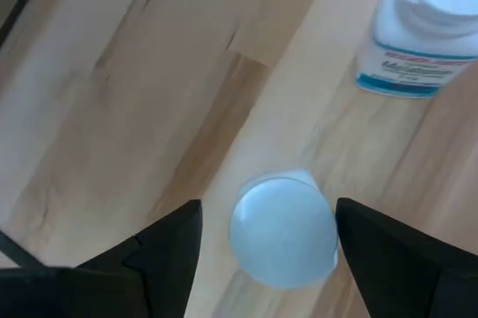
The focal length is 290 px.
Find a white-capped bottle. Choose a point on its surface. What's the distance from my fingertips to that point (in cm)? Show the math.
Where the fingertips would meet: at (268, 212), depth ≈ 11.0 cm
White-capped bottle: at (283, 232), depth ≈ 10.2 cm
Forward = object depth - fingertip depth = 10.2 - 11.0 = -0.8 cm
Right of the fingertips ≈ 0.4 cm
Down from the fingertips ≈ 0.6 cm
Distance = √(forward² + right² + down²) = √((-0.8)² + 0.4² + 0.6²) = 1.1 cm
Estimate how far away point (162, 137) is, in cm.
20.9
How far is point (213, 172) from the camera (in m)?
0.20
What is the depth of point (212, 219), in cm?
19.3
